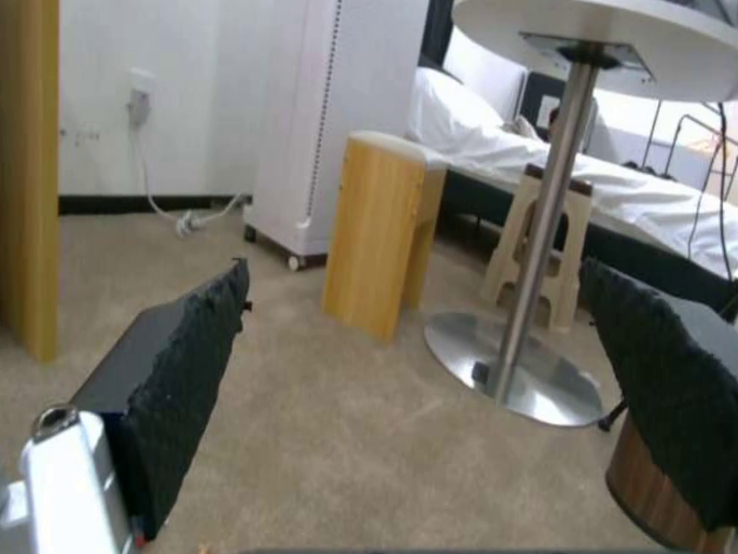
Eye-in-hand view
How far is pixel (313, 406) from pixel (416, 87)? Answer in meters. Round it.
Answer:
About 1.9 m.
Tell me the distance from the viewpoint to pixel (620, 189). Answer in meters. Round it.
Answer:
Estimated at 1.9 m.
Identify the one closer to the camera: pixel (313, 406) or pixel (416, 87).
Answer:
Pixel (313, 406), it seems.
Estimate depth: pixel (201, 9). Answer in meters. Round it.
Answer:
Close to 1.6 m.
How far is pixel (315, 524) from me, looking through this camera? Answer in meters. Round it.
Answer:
It's roughly 0.6 m from the lens.
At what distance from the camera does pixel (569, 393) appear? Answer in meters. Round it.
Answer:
Roughly 1.2 m from the viewpoint.
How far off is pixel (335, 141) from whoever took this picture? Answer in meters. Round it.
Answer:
Pixel (335, 141) sits about 1.4 m away.
